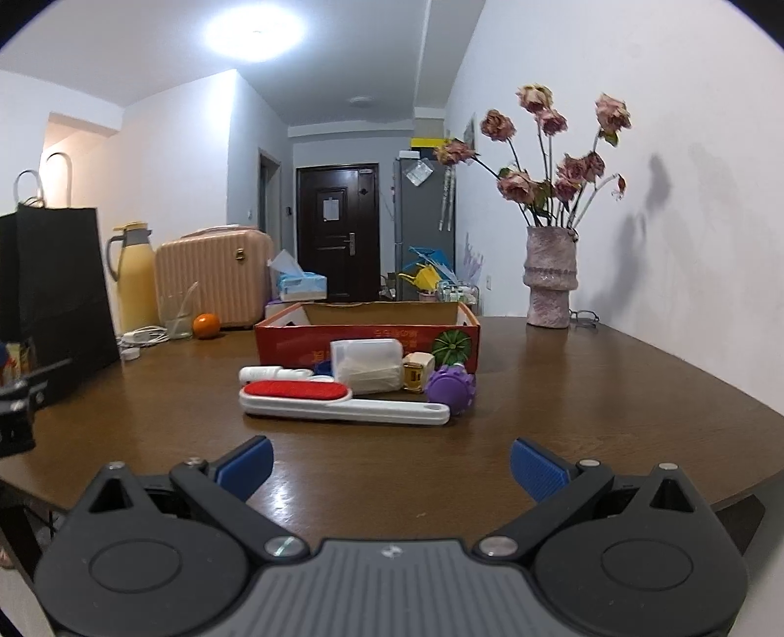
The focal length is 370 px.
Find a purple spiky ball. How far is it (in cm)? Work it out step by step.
Position in the image: (451, 386)
Edge pixels: (430, 375), (474, 397)
Span in pixels = √((474 - 430)² + (397 - 375)²) = 49 px
Actual span ≈ 5.2 cm
Depth = focal length × actual span / span in pixels = 370 × 5.2 / 49 = 39.3 cm
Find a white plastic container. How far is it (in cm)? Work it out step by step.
Position in the image: (368, 365)
Edge pixels: (330, 368), (402, 365)
Span in pixels = √((402 - 330)² + (368 - 365)²) = 72 px
Actual span ≈ 8.6 cm
Depth = focal length × actual span / span in pixels = 370 × 8.6 / 72 = 44.2 cm
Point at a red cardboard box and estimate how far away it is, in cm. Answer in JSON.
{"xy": [313, 337], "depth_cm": 51.0}
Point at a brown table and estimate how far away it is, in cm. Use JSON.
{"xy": [588, 392], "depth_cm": 43.2}
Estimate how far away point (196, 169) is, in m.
2.526
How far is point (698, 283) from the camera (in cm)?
49.6
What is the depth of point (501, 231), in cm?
184.7
